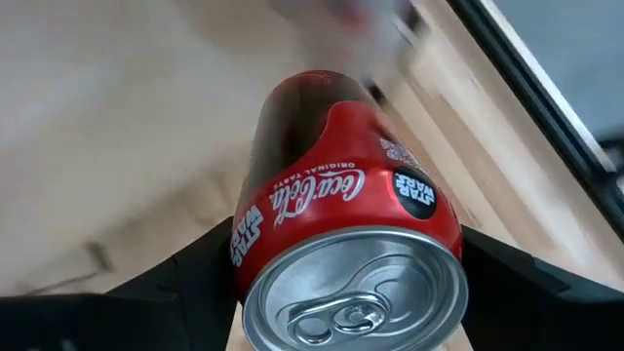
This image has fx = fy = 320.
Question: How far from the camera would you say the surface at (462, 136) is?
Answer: The camera is 37.1cm from the surface at (462, 136).

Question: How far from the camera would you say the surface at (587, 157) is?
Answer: The camera is 34.8cm from the surface at (587, 157).

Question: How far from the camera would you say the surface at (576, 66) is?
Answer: The camera is 36.2cm from the surface at (576, 66).

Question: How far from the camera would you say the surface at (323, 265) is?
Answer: The camera is 7.0cm from the surface at (323, 265).

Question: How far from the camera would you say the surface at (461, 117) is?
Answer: The camera is 37.3cm from the surface at (461, 117).

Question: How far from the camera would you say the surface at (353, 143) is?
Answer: The camera is 7.9cm from the surface at (353, 143).

